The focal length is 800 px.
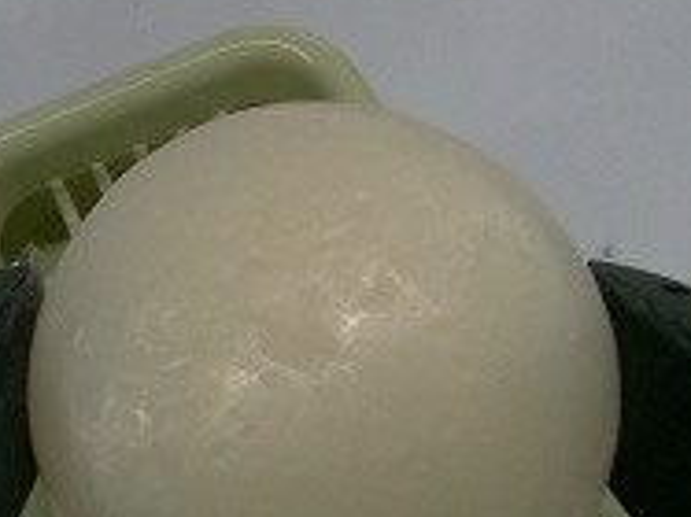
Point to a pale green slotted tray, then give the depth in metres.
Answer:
[1, 190], 0.140 metres

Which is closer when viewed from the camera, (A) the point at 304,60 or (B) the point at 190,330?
(B) the point at 190,330

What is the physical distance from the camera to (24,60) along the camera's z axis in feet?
0.601

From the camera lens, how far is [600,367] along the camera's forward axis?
0.285 ft

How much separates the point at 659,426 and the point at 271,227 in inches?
1.78

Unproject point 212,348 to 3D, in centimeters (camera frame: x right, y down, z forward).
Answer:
(-1.3, 0.9, 7.5)

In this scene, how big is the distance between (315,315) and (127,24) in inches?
5.47

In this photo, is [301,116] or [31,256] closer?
[301,116]

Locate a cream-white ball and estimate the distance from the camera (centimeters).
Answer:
(327,396), 7.4 centimeters

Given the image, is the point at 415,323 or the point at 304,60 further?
the point at 304,60

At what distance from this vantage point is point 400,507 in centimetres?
7.4

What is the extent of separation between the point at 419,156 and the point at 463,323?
19 millimetres

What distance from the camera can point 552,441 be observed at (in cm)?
8.1

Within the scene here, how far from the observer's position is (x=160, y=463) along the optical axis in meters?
0.073

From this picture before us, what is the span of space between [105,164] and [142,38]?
0.051m

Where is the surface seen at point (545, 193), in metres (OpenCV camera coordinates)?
(0.042, -0.014, 0.182)

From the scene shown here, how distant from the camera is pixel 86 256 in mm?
83

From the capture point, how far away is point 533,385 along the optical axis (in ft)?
0.264

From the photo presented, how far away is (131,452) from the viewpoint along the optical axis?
7.3cm
